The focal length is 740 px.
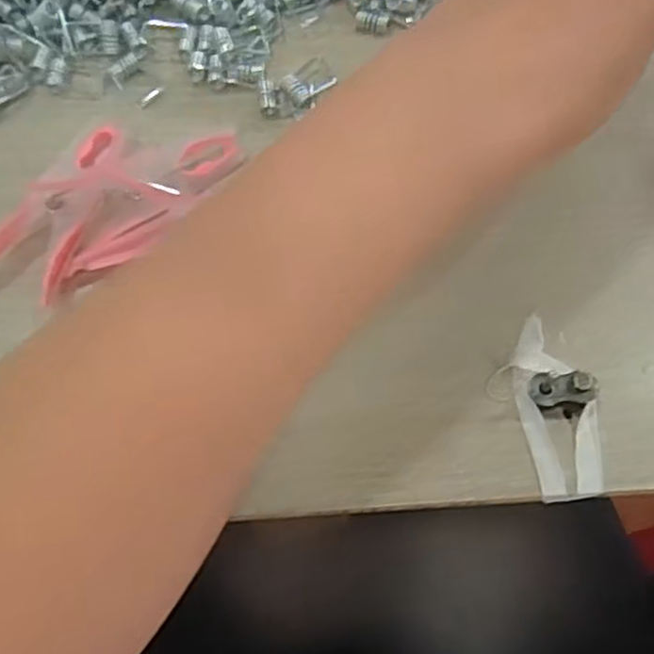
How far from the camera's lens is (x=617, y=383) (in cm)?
26.1

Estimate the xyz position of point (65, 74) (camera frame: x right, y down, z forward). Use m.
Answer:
(-0.107, -0.105, 0.310)

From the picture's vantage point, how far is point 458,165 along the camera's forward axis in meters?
0.20

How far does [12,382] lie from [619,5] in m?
0.19

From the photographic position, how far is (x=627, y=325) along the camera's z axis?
27.0 centimetres

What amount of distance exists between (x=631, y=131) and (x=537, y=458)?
14.2 centimetres

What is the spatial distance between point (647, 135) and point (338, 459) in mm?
182

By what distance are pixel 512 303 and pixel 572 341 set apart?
26mm

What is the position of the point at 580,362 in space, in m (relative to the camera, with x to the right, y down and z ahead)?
(0.092, 0.012, 0.265)

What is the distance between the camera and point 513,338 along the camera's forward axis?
26.8cm

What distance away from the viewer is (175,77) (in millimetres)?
309

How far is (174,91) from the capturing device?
30.6 centimetres

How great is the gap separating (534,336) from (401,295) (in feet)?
0.17

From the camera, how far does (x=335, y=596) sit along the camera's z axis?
1.359 feet

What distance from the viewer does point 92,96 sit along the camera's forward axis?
30.8 cm

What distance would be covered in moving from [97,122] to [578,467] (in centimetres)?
22.4

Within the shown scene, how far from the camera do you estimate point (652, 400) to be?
25.9 centimetres

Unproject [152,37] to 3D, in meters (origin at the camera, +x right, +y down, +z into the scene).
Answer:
(-0.075, -0.125, 0.320)
